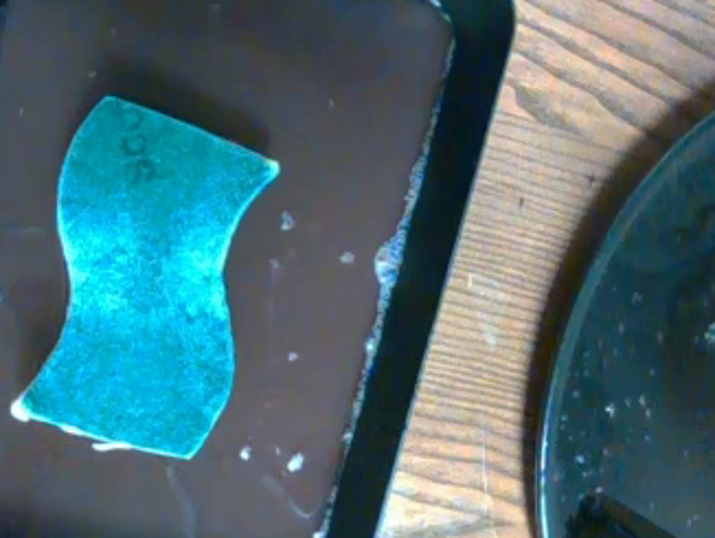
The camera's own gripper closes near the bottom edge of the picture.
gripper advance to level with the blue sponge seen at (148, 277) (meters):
0.157
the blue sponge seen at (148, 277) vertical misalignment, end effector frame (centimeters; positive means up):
-3.9
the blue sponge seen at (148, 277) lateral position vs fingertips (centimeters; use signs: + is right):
-4.7
